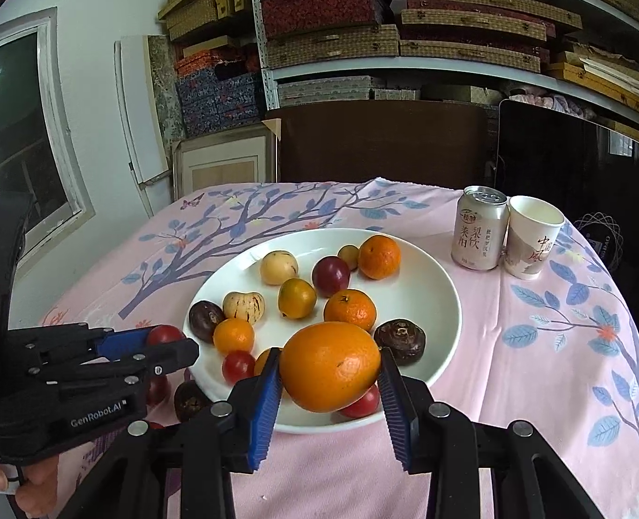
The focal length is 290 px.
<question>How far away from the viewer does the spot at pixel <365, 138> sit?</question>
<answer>It's about 1029 millimeters away.</answer>
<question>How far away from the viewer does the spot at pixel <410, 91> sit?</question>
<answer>It's about 925 millimeters away.</answer>
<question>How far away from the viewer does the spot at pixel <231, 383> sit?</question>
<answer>It's about 202 millimeters away.</answer>
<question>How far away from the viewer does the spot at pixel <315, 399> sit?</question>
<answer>It's about 95 millimeters away.</answer>
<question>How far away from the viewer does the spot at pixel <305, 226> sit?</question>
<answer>It's about 444 millimeters away.</answer>
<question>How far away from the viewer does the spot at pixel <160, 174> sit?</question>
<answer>It's about 1338 millimeters away.</answer>
